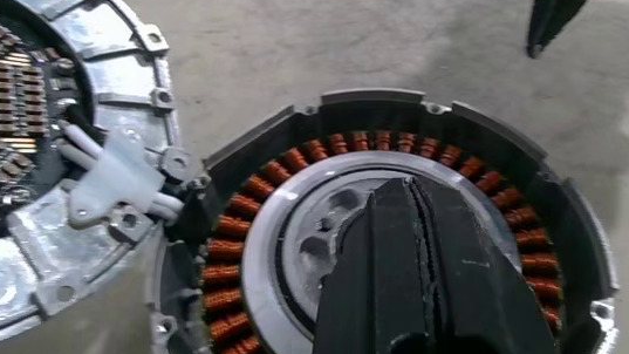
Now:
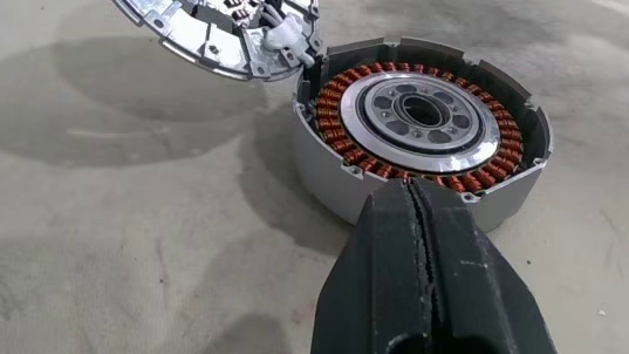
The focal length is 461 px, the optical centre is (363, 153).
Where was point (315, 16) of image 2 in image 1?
[167, 109]
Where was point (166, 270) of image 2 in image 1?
out of view
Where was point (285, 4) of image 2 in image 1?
[102, 109]
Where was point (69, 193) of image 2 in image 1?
out of view
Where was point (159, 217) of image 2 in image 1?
out of view
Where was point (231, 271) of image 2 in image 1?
out of view
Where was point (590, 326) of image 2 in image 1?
out of view
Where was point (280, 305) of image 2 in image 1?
out of view
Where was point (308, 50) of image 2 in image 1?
[166, 186]
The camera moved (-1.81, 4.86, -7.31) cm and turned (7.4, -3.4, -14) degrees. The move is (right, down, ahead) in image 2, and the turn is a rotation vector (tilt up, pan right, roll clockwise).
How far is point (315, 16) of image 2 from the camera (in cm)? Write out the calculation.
In image 1: (167, 109)
Lens distortion: small
With the camera's turn undone = (167, 109) rotated by (-7.4, 3.4, 14) degrees = (209, 127)
Shift in y = 127 - 16 = 111 px
Pixels from centre = 127 - 153 = -26 px
Depth = (focal length × move down - pixels from centre × move ahead) / shift = (461 × 4.86 - (-26) × (-7.31)) / 111 = (2240.46 - 190.06) / 111 = 2050.4 / 111 = 18.5 cm
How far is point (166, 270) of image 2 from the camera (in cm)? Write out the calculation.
In image 1: out of view, so can't triangulate
Depth ≈ 13.5 cm
